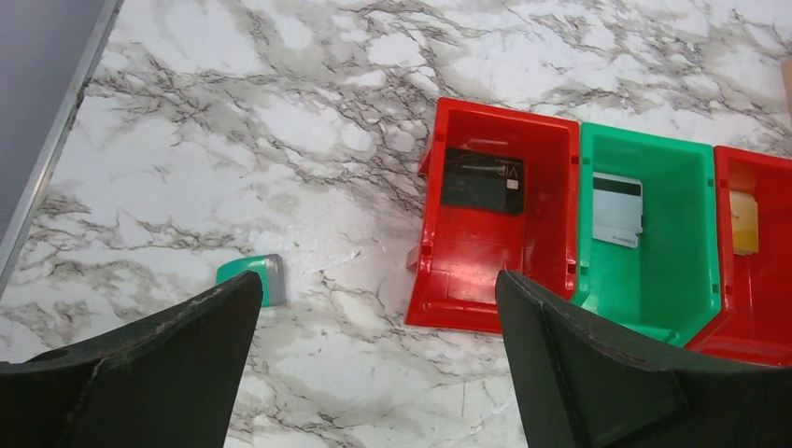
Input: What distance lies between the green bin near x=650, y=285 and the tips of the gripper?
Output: approx 0.332 meters
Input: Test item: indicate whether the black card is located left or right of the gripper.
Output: Right.
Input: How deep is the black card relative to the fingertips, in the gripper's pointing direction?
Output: Roughly 0.203 meters ahead of the tips.
